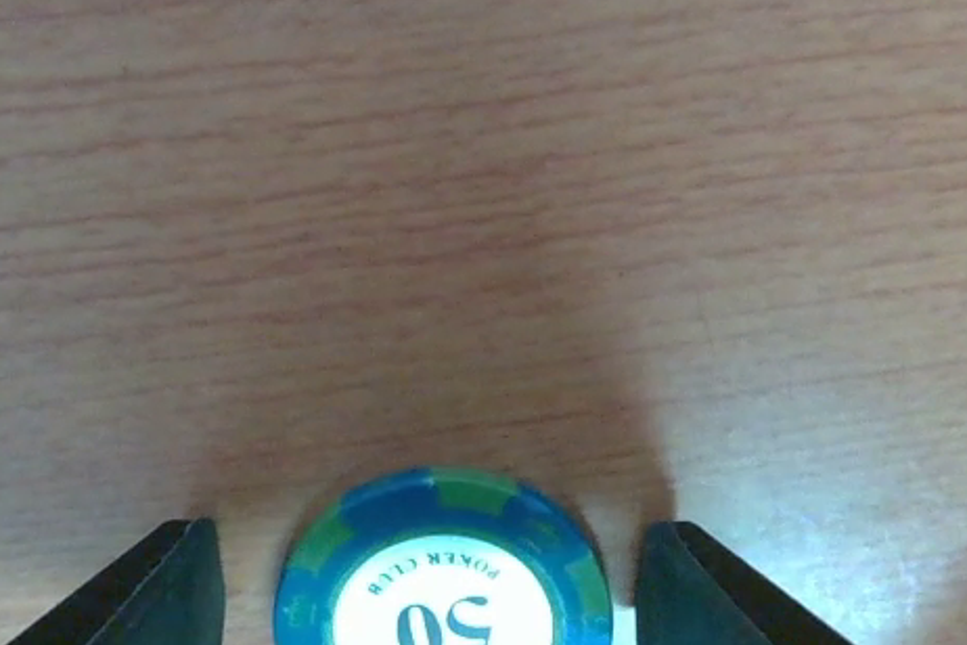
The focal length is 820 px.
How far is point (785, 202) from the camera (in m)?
0.09
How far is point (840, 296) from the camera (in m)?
0.09
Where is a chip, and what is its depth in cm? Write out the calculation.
Pixel: (444, 618)
Edge pixels: (275, 619), (612, 619)
Size in pixels = 612 - 275 = 337 px
Physical size ≈ 3.9 cm
Depth = focal length * physical size / size in pixels = 820 * 3.9 / 337 = 9.5 cm
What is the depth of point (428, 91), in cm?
8.4
